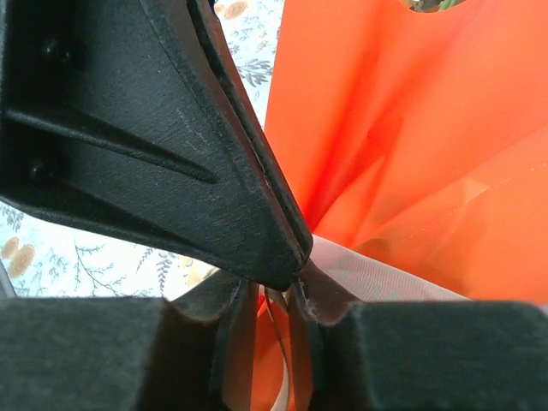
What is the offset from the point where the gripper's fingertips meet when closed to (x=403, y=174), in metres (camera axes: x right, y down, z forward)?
(0.071, -0.035, 0.031)

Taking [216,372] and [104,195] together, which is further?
[104,195]

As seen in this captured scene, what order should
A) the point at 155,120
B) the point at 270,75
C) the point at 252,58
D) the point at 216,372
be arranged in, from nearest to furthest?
the point at 216,372 < the point at 155,120 < the point at 270,75 < the point at 252,58

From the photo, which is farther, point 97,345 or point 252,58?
point 252,58

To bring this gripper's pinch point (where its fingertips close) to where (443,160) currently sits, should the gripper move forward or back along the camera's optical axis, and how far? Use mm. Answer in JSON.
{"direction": "forward", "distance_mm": 26}

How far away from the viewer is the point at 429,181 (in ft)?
0.57

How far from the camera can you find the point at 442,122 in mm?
179

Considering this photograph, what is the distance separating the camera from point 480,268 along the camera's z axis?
0.14 m

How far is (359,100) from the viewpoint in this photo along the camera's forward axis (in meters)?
0.20

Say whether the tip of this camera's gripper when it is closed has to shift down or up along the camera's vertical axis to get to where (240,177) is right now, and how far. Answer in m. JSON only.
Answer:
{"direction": "up", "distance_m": 0.026}

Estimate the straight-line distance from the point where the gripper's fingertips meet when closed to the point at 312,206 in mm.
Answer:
52

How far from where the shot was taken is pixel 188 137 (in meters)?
0.08

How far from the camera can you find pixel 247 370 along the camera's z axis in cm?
9.1

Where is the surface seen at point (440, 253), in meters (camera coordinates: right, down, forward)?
(0.074, 0.022, 0.151)

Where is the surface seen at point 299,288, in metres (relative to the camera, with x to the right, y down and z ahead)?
(0.006, 0.023, 0.091)

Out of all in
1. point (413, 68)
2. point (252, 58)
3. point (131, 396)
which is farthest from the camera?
point (252, 58)

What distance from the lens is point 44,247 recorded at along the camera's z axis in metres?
0.37

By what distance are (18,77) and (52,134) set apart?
0.02m

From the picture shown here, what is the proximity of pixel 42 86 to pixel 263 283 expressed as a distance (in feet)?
0.24

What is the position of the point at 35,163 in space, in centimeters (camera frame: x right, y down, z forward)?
(-6.1, -1.0, 8.5)

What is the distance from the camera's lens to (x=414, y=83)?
0.20m

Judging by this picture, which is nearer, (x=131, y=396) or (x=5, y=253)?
(x=131, y=396)

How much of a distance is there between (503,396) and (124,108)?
87 mm

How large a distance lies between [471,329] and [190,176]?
0.07 m

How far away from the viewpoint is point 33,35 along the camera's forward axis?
7.0 cm

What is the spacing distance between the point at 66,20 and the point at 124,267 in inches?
10.52
